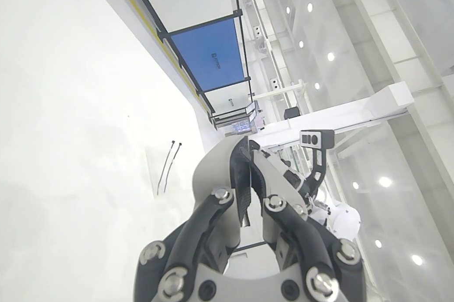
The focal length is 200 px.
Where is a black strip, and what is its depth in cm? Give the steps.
Position in the image: (237, 12)
Edges: (169, 36), (242, 11)
Size in pixels = √((242 − 169)² + (36 − 11)²) = 77 px
True size ≈ 82.2 cm
Depth = focal length × true size / size in pixels = 200 × 82.2 / 77 = 213.5 cm
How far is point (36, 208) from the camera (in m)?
0.157
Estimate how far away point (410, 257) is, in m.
3.330
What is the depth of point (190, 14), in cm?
193.6
